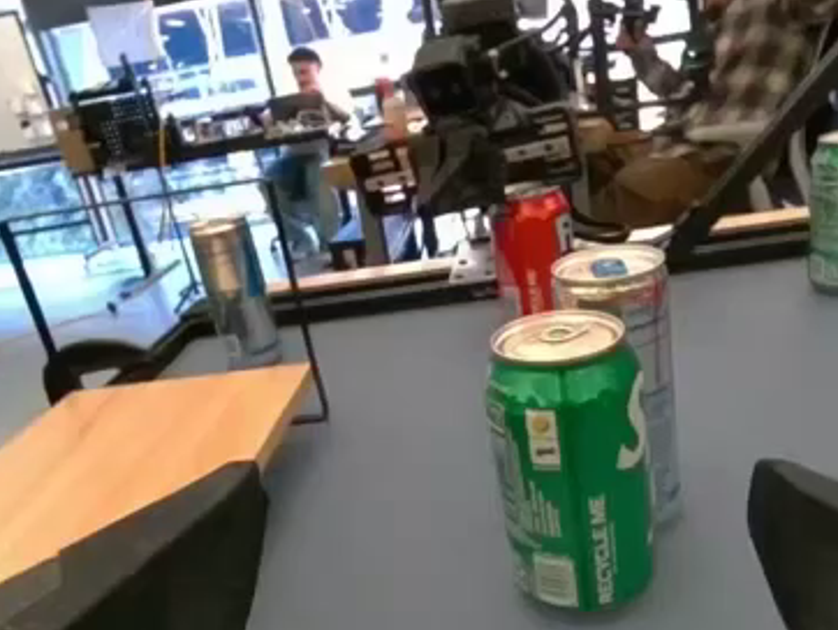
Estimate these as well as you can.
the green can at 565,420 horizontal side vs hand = right
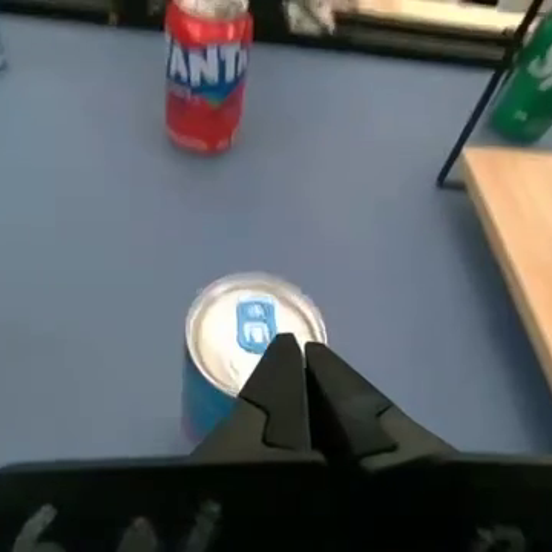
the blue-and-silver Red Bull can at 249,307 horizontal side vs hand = left
